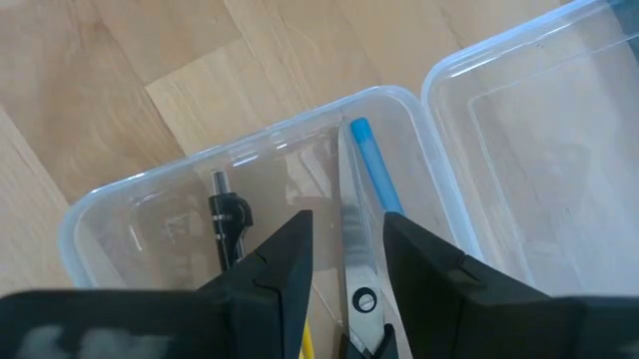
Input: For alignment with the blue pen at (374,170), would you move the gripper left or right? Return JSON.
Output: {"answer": "right"}
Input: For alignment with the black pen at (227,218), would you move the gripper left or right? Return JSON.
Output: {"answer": "left"}
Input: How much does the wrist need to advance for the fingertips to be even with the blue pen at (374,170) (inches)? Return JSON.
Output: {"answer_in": 1.8}
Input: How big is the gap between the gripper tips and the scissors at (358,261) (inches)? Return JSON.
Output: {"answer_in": 1.6}
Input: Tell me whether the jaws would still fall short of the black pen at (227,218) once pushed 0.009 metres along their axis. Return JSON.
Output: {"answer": true}
